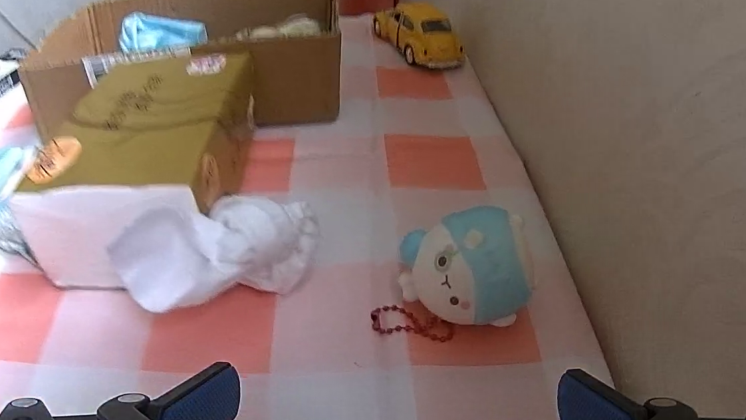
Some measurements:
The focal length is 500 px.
### Compared with the yellow toy car at x=421, y=32, which side is the white sock at x=225, y=252 on in the image, left or right?
A) right
B) left
B)

### is the blue-and-white plush keychain at x=471, y=272 less than 32 mm across
A) Yes
B) No
B)

### With the wrist camera held in place, toward which side should the gold tissue pack at x=145, y=172 be moved to centre it horizontally in the image?
A) right
B) left
A)

